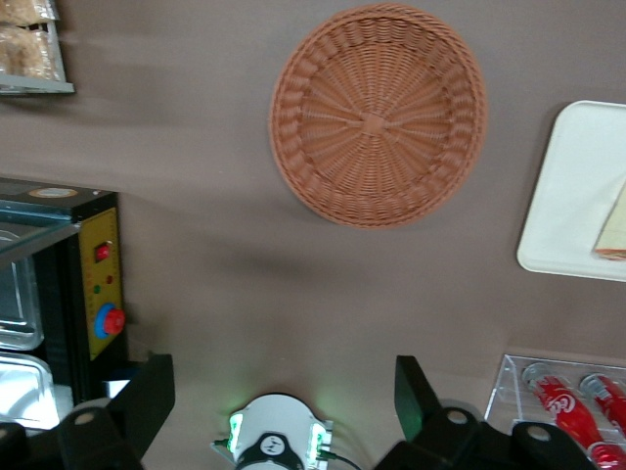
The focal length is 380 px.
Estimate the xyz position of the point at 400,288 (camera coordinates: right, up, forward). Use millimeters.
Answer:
(145, -83, 650)

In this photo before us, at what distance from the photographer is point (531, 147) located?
566mm

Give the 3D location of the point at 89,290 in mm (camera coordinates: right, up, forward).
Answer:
(-337, -75, 561)

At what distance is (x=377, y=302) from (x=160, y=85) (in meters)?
0.488

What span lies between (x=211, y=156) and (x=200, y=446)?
0.599m

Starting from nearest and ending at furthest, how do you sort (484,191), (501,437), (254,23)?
(501,437), (254,23), (484,191)

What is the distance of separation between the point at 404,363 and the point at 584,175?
59.4cm

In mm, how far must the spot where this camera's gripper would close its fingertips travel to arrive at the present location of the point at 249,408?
622

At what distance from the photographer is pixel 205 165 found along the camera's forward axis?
0.600 metres

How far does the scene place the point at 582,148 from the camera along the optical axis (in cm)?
56.1

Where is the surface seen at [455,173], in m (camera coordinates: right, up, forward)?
(0.199, 0.094, 0.539)

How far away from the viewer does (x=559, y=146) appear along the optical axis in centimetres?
56.2

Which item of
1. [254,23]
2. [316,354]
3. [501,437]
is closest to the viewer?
[501,437]

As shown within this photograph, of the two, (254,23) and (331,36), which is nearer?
(331,36)

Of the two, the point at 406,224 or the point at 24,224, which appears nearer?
the point at 24,224

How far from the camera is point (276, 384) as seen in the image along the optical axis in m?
0.728

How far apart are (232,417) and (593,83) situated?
0.825 meters

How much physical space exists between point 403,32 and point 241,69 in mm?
232

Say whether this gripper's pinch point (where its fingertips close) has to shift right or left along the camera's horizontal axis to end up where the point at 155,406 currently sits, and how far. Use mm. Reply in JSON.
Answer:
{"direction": "left", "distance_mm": 44}

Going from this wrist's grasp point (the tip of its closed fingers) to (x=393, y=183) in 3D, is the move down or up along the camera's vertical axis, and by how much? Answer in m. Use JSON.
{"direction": "up", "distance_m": 0.139}

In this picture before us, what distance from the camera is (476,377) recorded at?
69.9cm

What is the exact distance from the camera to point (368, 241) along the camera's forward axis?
627 millimetres

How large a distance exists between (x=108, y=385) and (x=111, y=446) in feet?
2.135

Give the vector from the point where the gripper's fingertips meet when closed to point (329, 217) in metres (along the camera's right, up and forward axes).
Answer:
(0.032, 0.085, 0.397)

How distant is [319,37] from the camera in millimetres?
489

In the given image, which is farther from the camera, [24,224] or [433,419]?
[24,224]

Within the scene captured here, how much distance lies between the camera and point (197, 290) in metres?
0.672
